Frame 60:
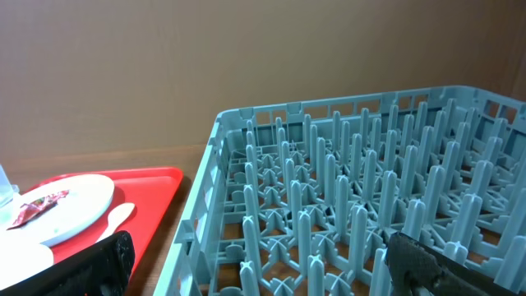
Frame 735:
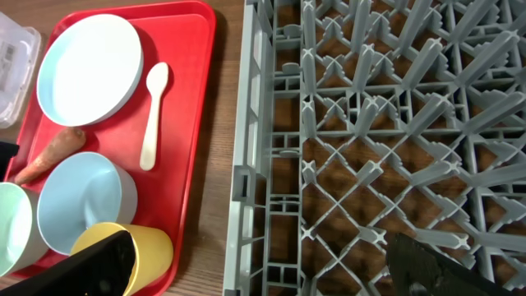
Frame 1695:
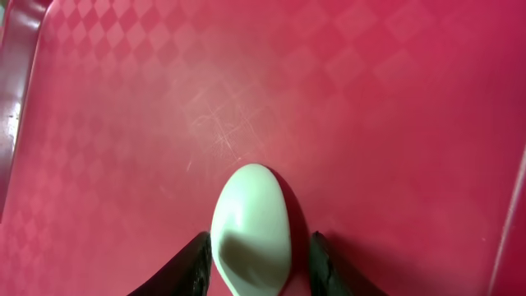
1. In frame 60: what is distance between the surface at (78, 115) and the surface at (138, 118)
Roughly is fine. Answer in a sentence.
They're about 0.14 m apart.
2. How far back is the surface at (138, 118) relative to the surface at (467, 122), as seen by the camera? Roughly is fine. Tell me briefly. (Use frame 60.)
0.15 m more distance.
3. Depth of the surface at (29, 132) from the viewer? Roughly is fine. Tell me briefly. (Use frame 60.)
Estimated at 0.64 m.
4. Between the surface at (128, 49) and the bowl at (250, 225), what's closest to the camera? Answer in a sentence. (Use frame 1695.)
The bowl at (250, 225) is closer.
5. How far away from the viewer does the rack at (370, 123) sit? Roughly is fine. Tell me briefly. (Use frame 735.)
Around 0.25 m.
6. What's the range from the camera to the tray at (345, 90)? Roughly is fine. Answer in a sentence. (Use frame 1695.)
It's roughly 0.10 m from the lens.
